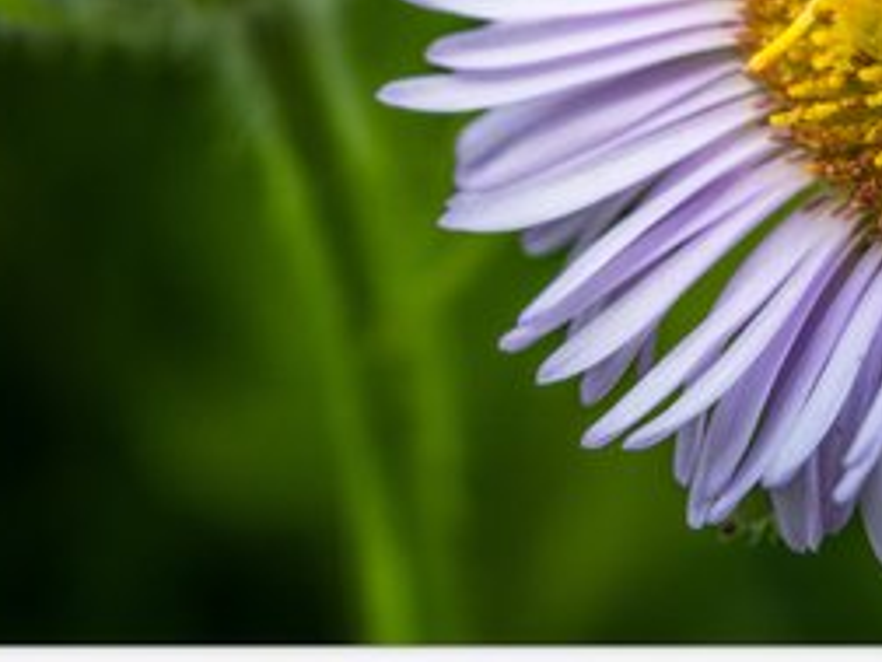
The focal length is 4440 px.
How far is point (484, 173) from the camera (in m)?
0.147
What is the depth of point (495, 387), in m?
0.197
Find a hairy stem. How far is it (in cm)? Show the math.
Position in the image: (330, 338)
Edges: (246, 29), (407, 639)
Size in pixels = √((407 - 246)² + (639 - 29)²) = 631 px
Physical size ≈ 2.4 cm
Depth = focal length · physical size / size in pixels = 4440 · 2.4 / 631 = 16.9 cm
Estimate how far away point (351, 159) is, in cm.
16.8
